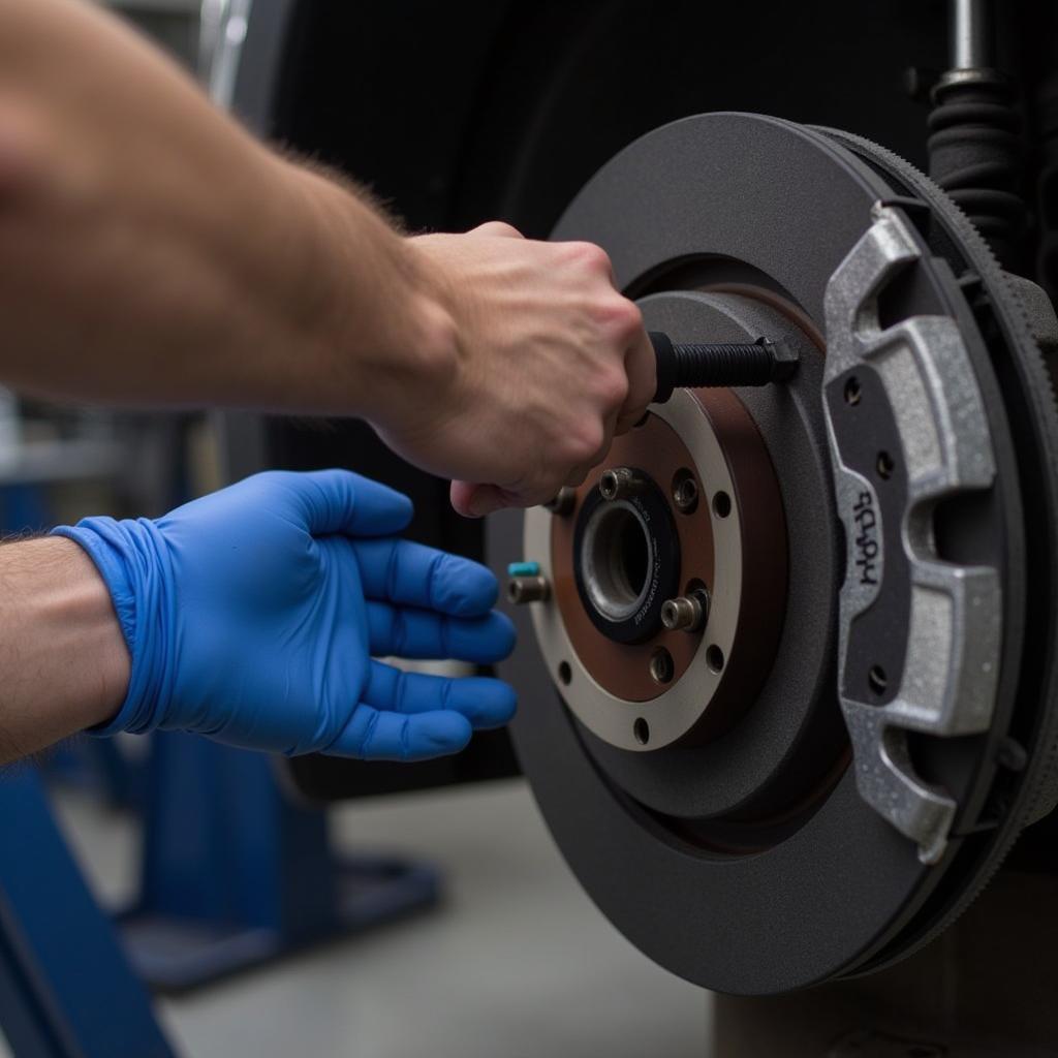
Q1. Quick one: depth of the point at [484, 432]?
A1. About 72 cm

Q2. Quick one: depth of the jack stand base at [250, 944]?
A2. About 154 cm

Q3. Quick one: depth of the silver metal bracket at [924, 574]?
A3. About 67 cm

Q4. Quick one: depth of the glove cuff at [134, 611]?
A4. About 84 cm

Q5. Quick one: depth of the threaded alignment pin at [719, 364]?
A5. About 74 cm

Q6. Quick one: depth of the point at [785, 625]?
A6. About 76 cm

